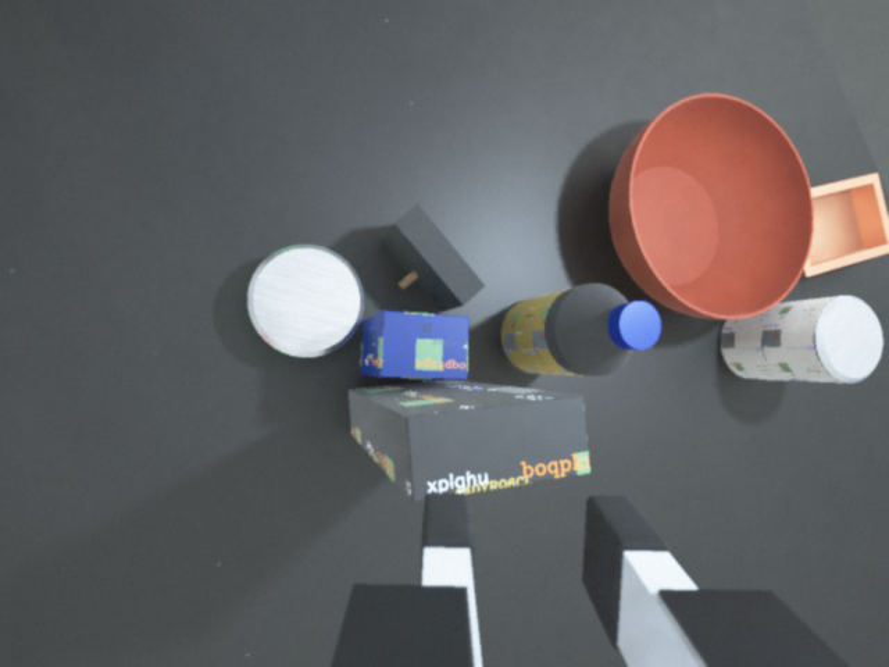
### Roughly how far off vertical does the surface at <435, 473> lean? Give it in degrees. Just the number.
90

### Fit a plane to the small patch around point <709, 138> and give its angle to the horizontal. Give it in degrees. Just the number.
59

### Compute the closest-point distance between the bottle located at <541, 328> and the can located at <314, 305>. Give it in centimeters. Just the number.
12.2

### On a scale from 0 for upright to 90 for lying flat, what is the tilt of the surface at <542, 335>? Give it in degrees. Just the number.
0

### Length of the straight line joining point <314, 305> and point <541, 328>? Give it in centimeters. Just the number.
16.8

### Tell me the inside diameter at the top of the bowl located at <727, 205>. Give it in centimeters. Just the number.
19.1

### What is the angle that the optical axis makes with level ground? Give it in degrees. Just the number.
73

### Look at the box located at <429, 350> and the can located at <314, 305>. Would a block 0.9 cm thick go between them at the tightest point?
No.

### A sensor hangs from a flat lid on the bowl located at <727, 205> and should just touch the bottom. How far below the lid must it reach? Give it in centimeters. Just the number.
7.3

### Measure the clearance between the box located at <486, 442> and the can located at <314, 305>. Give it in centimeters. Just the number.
3.4

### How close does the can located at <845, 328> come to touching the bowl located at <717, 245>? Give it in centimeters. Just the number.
1.4

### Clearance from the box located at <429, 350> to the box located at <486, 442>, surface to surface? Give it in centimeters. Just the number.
0.4

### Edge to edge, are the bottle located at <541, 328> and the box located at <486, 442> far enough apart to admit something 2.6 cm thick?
Yes.

